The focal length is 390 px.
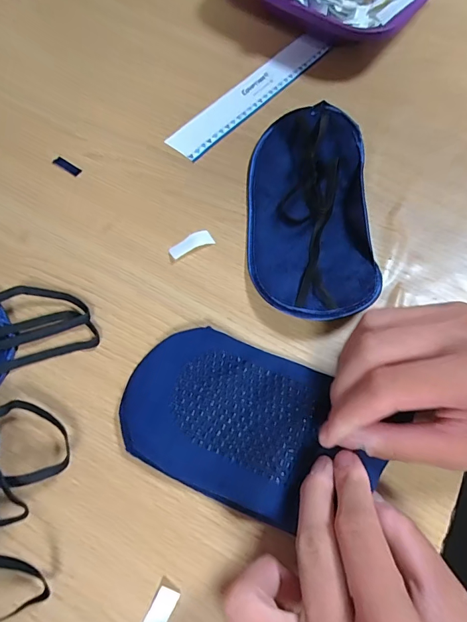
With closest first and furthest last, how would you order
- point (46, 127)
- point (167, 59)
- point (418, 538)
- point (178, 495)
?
point (418, 538) < point (178, 495) < point (46, 127) < point (167, 59)

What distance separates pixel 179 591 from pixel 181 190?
0.852ft

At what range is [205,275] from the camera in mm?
276

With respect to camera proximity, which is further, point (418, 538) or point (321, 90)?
point (321, 90)

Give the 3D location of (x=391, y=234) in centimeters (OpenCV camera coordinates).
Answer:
(11.9, -5.8, 29.4)

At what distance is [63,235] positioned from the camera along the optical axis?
11.22 inches

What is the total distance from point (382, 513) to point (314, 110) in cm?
28.5

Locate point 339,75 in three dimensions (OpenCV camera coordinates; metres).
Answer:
(0.101, -0.222, 0.370)

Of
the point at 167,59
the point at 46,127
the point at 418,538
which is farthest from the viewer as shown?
the point at 167,59

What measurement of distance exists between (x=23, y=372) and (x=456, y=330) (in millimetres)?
243

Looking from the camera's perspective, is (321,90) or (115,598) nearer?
(115,598)

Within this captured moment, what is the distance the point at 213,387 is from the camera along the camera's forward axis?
0.238 metres

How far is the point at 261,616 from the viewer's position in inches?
5.93

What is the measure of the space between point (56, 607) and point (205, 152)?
312mm

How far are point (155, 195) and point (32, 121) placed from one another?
13.1cm

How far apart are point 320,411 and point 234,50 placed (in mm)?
345

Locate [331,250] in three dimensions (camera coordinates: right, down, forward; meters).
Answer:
(0.069, -0.043, 0.277)

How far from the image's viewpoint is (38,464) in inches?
8.73

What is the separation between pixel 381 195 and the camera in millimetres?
309

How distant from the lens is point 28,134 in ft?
1.056

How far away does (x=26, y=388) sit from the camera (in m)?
0.238

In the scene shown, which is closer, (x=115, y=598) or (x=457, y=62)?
(x=115, y=598)

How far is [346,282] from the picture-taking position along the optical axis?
259mm
